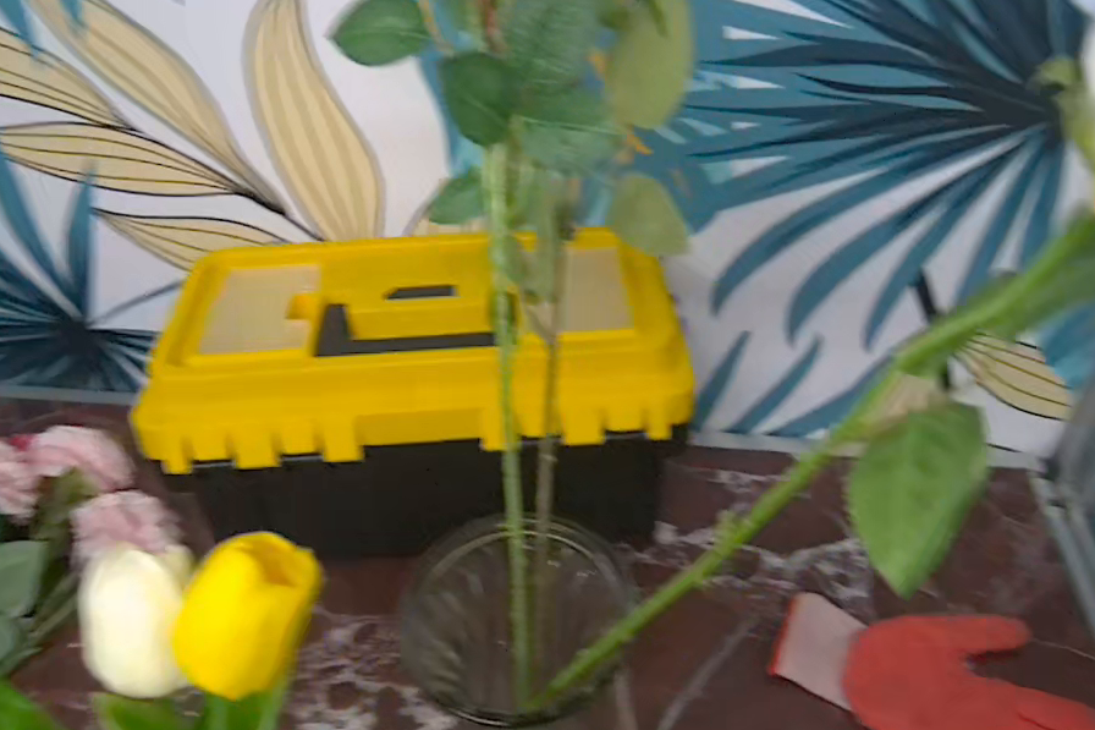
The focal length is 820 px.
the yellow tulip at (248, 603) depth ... 0.226 meters
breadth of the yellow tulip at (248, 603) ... 0.034 meters
